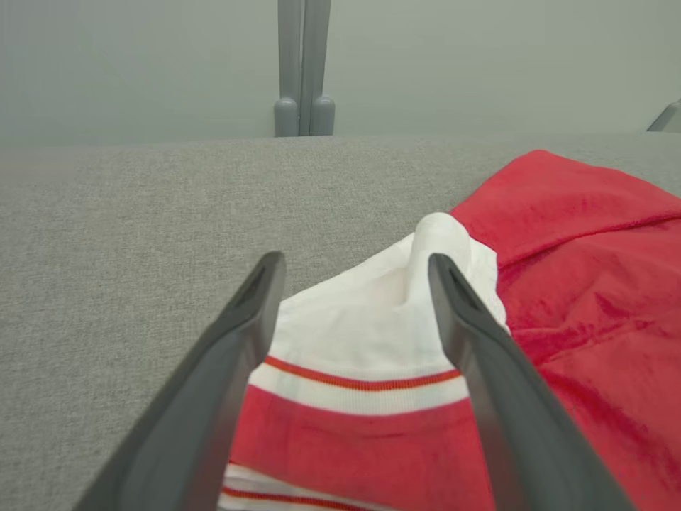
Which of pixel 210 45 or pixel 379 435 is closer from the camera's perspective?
pixel 379 435

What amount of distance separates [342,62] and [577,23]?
44.3cm

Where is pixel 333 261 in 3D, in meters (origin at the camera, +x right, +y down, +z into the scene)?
(-0.004, 0.004, 0.220)

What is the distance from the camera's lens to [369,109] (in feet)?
2.075

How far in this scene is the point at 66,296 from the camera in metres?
0.187

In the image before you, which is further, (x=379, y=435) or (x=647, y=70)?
(x=647, y=70)

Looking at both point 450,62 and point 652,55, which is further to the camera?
point 652,55

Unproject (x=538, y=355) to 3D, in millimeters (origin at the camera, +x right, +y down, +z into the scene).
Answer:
(94, 47, 162)

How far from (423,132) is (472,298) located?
685mm

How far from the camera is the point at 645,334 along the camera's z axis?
148mm

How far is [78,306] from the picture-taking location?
184mm

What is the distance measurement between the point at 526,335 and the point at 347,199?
149 mm

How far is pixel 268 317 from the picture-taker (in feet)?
0.289

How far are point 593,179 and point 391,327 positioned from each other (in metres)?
0.204

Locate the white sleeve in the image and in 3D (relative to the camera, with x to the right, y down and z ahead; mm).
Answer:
[374, 319], at (13, 24, 133)

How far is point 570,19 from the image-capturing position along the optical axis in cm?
58.5

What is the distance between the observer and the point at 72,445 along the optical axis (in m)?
0.147

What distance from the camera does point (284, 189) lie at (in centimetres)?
26.0
